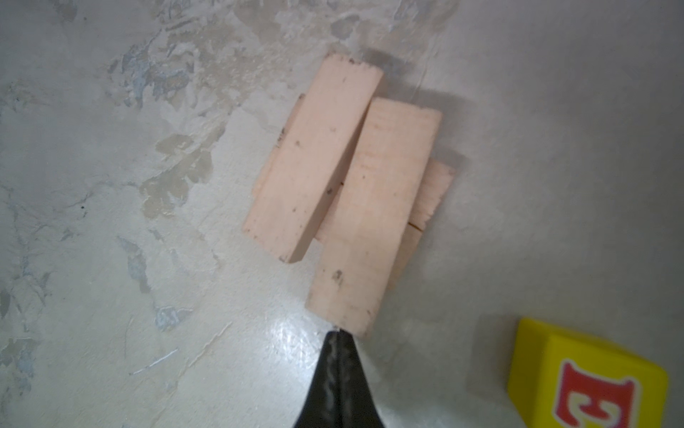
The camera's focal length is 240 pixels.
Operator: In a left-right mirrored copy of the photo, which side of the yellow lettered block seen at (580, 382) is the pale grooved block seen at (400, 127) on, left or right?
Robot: right
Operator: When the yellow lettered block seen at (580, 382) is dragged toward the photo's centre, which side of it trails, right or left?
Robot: right
